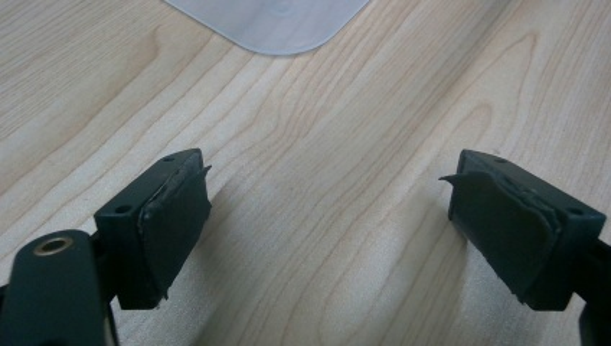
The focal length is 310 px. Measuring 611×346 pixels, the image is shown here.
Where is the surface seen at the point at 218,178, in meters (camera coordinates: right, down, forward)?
(-0.029, 0.002, 0.105)

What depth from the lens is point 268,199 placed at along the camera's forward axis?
10.2cm

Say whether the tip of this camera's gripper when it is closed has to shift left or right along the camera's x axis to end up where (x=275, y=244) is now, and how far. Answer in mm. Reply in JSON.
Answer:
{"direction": "left", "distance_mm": 19}

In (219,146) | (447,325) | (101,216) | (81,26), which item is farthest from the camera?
(81,26)

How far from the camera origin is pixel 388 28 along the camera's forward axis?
13.5 centimetres

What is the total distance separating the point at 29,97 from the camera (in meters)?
0.119

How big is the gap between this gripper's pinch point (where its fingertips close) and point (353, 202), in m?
0.012

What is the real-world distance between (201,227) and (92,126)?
0.060 m

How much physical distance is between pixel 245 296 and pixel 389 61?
10.4 cm

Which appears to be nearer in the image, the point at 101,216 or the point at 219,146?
the point at 101,216

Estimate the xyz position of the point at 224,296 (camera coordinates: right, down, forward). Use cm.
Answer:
(-2.3, 3.6, 9.0)

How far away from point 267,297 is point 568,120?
126 millimetres

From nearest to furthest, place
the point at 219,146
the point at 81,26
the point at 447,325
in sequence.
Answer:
the point at 447,325, the point at 219,146, the point at 81,26

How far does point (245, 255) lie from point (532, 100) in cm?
12.1

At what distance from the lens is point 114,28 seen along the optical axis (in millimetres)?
135

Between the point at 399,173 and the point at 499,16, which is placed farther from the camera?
the point at 499,16

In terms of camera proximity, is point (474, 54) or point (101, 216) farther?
point (474, 54)

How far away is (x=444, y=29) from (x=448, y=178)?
7.4cm

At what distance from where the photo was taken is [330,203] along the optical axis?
0.334 ft

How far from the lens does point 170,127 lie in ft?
0.373

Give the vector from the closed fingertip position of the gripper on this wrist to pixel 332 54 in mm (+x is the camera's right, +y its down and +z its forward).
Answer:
(1, -56, 16)

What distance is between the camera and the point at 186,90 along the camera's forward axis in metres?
0.121

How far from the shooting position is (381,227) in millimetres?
99

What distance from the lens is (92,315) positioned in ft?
0.153

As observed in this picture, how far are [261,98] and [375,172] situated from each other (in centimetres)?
5.1

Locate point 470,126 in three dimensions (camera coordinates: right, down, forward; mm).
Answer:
(61, -17, 115)

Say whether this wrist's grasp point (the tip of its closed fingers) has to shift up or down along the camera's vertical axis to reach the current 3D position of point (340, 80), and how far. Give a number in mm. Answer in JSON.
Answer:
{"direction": "up", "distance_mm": 43}
